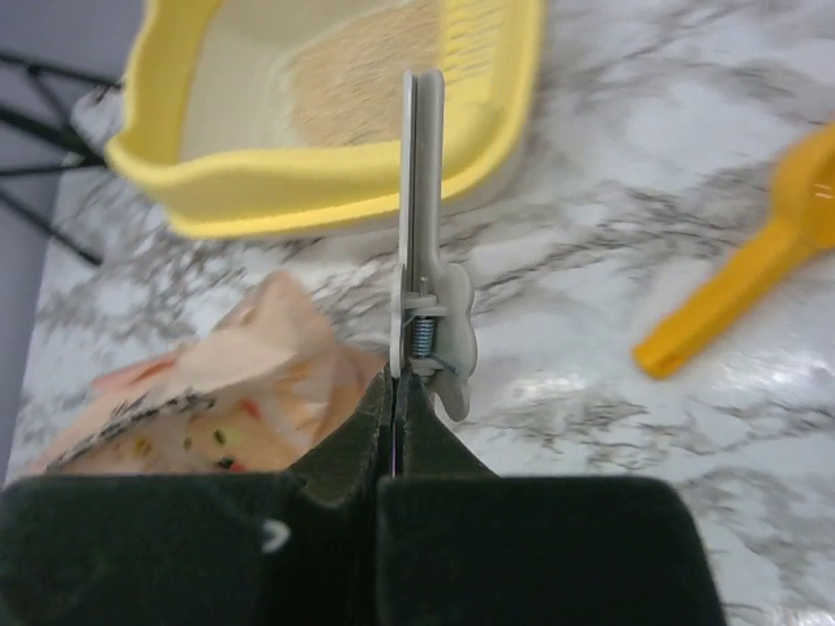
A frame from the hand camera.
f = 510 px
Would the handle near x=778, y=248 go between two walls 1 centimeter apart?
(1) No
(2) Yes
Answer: 1
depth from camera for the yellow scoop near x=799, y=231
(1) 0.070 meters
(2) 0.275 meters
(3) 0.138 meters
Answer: 2
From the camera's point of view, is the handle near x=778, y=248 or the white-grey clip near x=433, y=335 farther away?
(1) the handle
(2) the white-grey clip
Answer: 1
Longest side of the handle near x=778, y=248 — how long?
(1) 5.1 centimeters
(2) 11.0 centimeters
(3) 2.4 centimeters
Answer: 2
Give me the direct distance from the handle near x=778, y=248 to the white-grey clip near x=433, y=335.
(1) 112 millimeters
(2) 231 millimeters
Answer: 2
